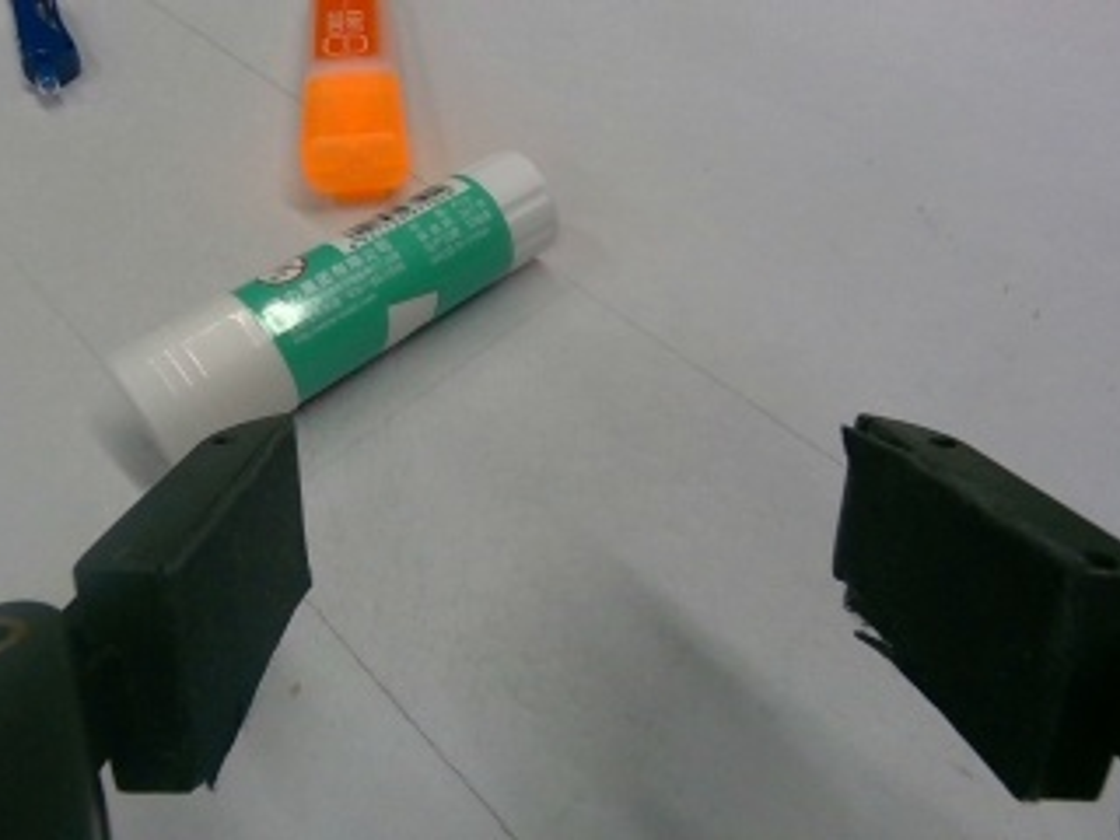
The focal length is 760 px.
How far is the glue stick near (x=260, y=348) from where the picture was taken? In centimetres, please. 14.0
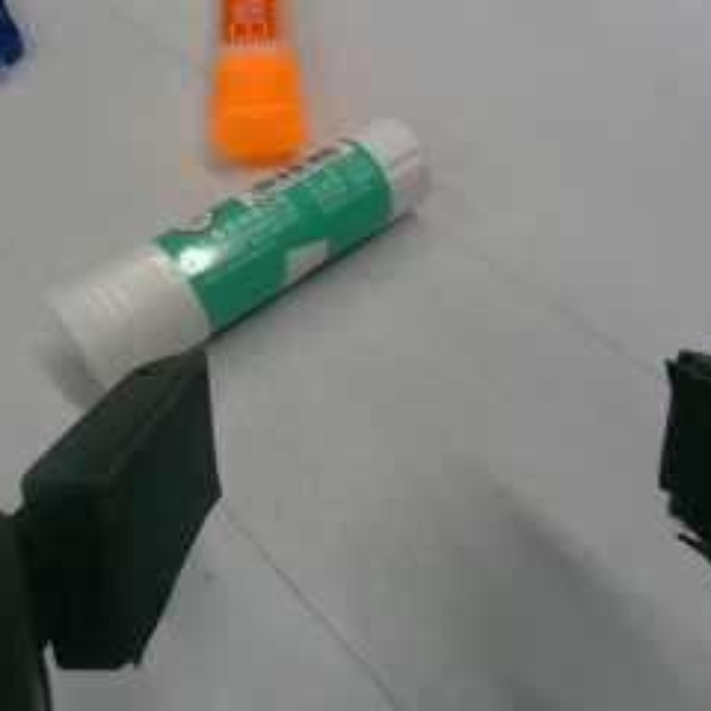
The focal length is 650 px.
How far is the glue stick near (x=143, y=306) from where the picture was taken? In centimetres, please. 13.7
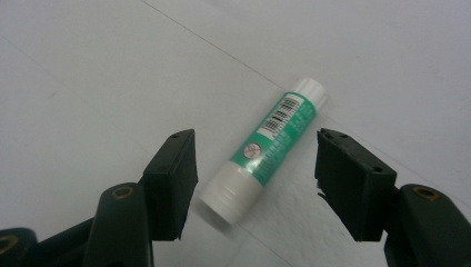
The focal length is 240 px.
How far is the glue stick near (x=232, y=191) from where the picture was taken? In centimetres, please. 12.5
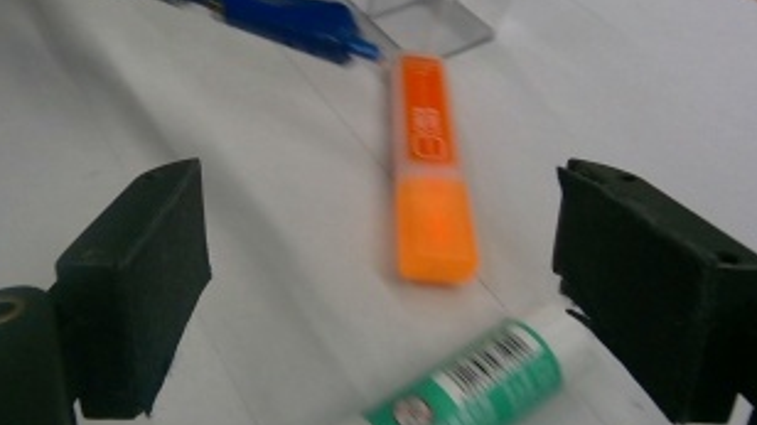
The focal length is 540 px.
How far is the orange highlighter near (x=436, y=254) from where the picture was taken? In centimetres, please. 17.8
